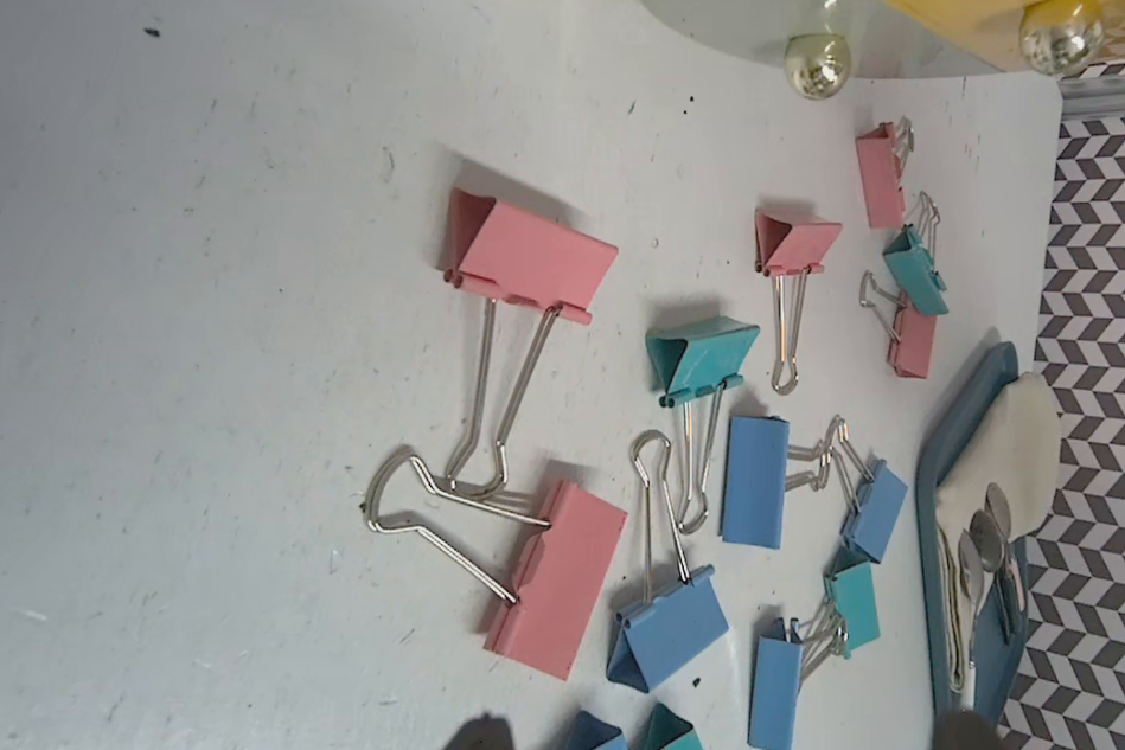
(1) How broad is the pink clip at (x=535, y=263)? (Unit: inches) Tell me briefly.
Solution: Measured across, the pink clip at (x=535, y=263) comes to 1.0 in.
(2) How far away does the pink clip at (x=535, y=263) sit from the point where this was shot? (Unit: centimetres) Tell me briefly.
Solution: From where the picture was taken, the pink clip at (x=535, y=263) is about 23.7 cm away.
